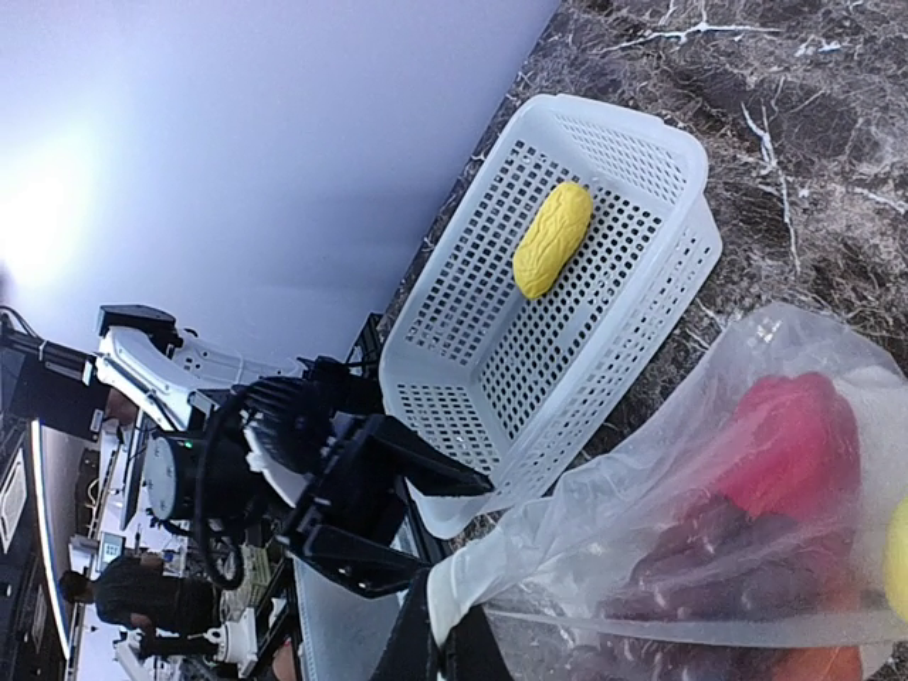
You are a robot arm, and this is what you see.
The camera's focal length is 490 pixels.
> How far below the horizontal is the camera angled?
approximately 30 degrees
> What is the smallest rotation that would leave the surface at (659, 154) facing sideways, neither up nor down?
approximately 14 degrees
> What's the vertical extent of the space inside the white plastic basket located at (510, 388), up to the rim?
approximately 9.9 centimetres
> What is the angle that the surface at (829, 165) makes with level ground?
approximately 0 degrees
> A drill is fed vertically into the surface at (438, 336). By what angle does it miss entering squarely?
approximately 72 degrees
